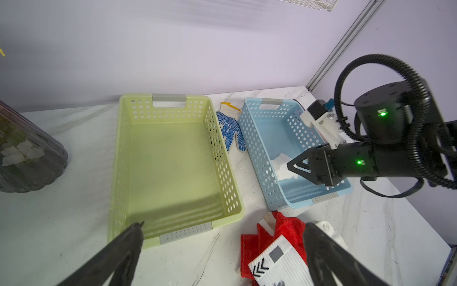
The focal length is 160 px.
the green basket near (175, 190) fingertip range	28 cm
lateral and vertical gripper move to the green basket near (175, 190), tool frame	11 cm to the left, 16 cm down
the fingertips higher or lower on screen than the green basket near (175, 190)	lower
